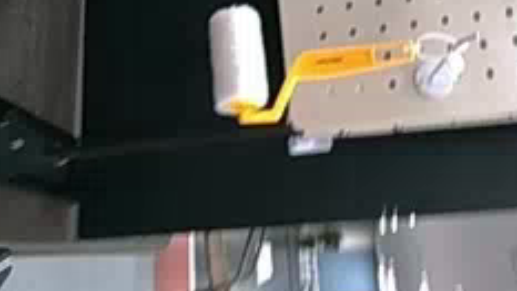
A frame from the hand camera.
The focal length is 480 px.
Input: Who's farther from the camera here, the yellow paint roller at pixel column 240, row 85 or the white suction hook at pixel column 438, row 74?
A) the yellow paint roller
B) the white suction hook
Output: B
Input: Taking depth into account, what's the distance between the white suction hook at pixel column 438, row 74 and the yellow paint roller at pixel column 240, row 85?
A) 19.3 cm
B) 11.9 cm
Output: A
